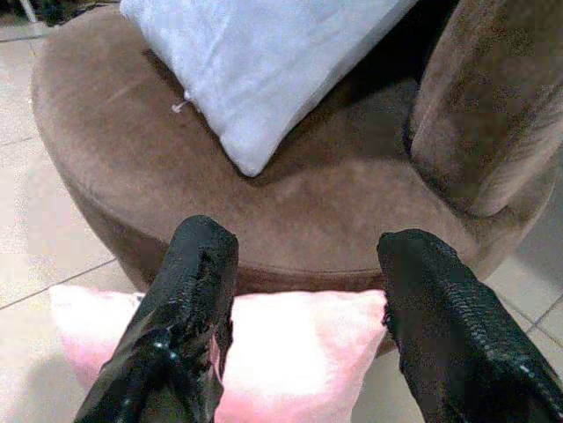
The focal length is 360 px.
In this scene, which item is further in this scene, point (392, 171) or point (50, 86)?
point (50, 86)

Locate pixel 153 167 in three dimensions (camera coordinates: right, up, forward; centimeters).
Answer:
(-12.3, 3.8, 34.2)

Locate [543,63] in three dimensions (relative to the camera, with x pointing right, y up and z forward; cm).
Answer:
(17.7, 9.8, 24.1)

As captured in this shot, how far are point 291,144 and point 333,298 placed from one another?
0.524 ft

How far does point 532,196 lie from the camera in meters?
0.40

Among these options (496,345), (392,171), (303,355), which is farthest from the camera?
(392,171)

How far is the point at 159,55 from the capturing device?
14.25 inches

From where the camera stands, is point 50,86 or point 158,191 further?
point 50,86

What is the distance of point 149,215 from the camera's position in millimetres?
333

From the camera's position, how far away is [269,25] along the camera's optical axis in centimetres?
27.9

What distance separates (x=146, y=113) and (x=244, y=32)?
0.16 meters

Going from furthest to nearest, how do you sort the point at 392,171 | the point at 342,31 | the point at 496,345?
the point at 392,171, the point at 342,31, the point at 496,345

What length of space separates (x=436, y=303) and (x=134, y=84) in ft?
1.43

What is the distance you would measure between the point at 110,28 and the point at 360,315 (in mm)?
538

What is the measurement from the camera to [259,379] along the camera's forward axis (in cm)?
24.1

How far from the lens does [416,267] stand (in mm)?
80

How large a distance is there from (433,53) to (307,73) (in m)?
0.12

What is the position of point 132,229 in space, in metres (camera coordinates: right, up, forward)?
(-0.148, -0.022, 0.351)

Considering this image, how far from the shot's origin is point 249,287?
1.067ft

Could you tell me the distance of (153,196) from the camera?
0.33 meters

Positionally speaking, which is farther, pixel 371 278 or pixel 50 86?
pixel 50 86

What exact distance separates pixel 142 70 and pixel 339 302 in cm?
36.1

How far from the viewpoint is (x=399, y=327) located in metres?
0.09
